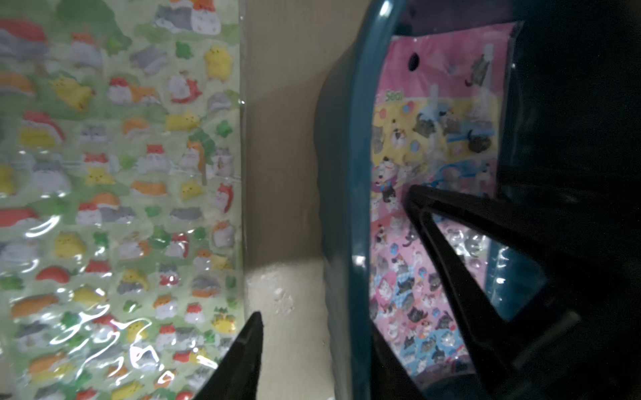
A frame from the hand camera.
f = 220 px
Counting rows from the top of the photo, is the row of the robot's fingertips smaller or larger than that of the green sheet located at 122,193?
The row number is larger for the robot's fingertips.
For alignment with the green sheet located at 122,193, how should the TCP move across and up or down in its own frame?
It's 8.1 cm to the left and 4.5 cm up in the gripper's frame.
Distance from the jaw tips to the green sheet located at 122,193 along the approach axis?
That'd be 2.4 cm.
